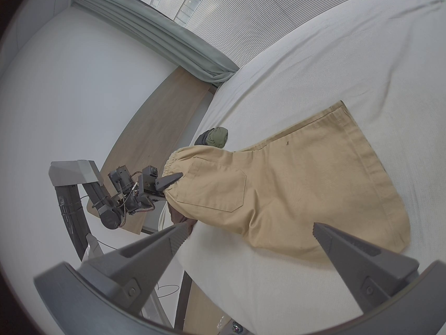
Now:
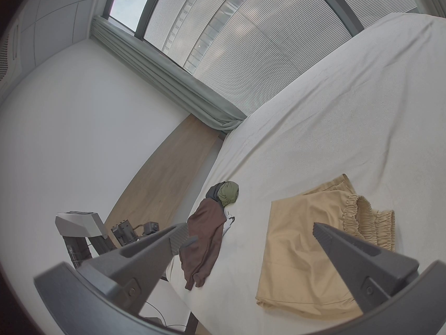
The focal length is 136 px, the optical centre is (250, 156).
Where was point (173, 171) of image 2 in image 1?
[162, 125]
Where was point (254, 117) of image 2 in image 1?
[247, 67]
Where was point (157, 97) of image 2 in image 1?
[143, 52]
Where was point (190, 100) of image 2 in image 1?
[178, 51]
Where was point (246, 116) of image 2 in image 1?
[238, 68]
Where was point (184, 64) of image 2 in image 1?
[172, 15]
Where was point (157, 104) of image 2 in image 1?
[143, 58]
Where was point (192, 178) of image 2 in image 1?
[182, 132]
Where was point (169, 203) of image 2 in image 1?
[159, 157]
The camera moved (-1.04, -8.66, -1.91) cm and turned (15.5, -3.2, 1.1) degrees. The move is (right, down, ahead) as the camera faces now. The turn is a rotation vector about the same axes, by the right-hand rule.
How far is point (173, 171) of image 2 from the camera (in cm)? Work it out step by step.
Match in image 1: (162, 125)
Lens distortion: too large to triangulate
Estimated depth ≈ 100.2 cm
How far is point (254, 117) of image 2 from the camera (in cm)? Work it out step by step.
Match in image 1: (247, 67)
Lens distortion: too large to triangulate
Estimated depth ≈ 113.9 cm
